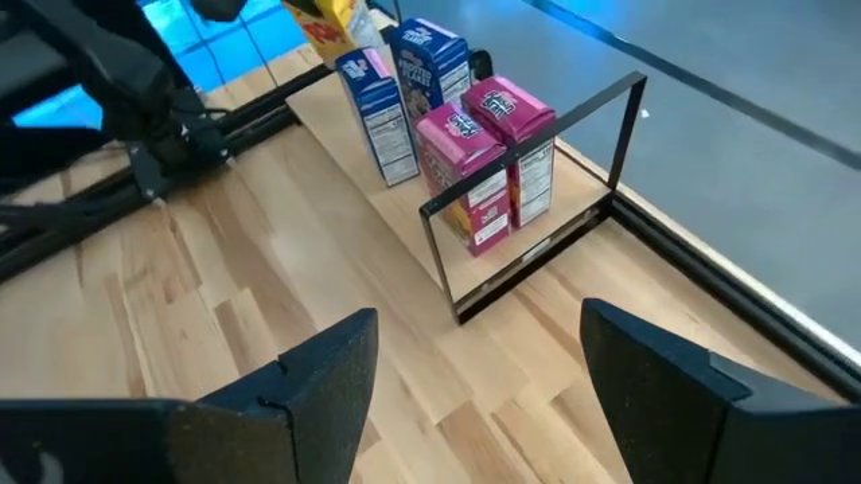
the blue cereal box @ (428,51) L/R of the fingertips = Left.
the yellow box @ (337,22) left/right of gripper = Left.
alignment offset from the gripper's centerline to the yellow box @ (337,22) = 11.2 cm left, then 10.9 cm up.
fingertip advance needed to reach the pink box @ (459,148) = 23.0 cm.
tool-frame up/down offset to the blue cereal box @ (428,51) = 7.9 cm up.
